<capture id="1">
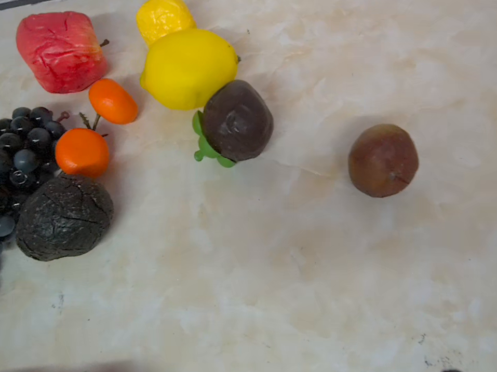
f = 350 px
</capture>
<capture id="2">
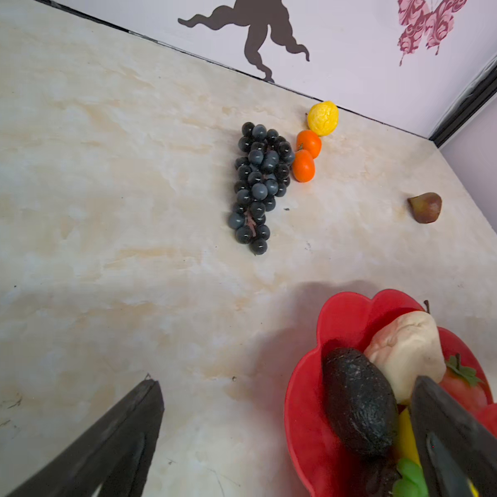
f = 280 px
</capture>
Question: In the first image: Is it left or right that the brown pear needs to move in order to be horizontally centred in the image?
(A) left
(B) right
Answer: A

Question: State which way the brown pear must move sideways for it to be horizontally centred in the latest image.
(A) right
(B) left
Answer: B

